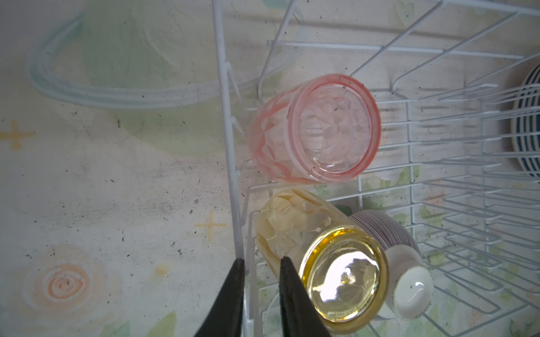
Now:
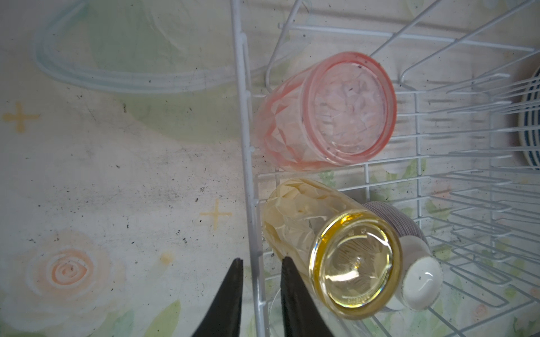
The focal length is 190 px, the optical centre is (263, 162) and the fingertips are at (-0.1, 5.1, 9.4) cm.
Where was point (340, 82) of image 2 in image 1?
[324, 102]
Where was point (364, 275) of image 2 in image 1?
[353, 288]
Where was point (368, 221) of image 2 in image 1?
[355, 237]
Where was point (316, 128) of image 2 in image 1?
[302, 148]
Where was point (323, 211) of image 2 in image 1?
[312, 226]
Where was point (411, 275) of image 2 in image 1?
[402, 284]
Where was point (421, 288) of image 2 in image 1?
[412, 298]
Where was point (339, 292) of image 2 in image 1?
[327, 305]
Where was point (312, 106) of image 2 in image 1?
[297, 127]
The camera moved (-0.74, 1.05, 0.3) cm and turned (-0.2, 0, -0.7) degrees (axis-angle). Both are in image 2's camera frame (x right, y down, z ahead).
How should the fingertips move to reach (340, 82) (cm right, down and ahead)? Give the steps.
Match in image 1: (324, 102)
Lens distortion: small
Corrected for the turn = (324, 102) rotated by (0.2, 0, 0.7) degrees = (325, 102)
Disparity in y = 102 - 82 = 20 px
Pixels from centre = 102 - 162 = -60 px
Depth = (focal length × move down - pixels from centre × move ahead) / disparity = (190 × 1.05 - (-60) × 0.3) / 20 = (199.5 - (-18)) / 20 = 217.5 / 20 = 10.9 cm
Right of the camera ≈ 4.4 cm
Down from the camera ≈ -4.3 cm
From the fingertips = (right, down, depth) - fingertips = (4.4, -4.3, 10.9) - (-0.1, 5.1, 9.4) = (4.5, -9.4, 1.5) cm
Would the fingertips close on that exact spot? no
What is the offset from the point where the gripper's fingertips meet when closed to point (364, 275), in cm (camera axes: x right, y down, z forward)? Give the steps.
Match in image 1: (353, 288)
Lens distortion: small
Corrected for the turn = (353, 288) rotated by (0.2, 0, 0.7) degrees = (351, 288)
Disparity in x = 351 - 364 = -13 px
Pixels from centre = 351 - 263 = 88 px
Depth = (focal length × move right - pixels from centre × move ahead) / disparity = (190 × (-0.74) - 88 × 0.3) / (-13) = (-140.6 - 26.4) / (-13) = -167 / (-13) = 12.8 cm
Right of the camera ≈ 6.9 cm
Down from the camera ≈ 7.1 cm
From the fingertips = (right, down, depth) - fingertips = (6.9, 7.1, 12.8) - (-0.1, 5.1, 9.4) = (7.0, 2.0, 3.4) cm
Would the fingertips close on that exact spot? no
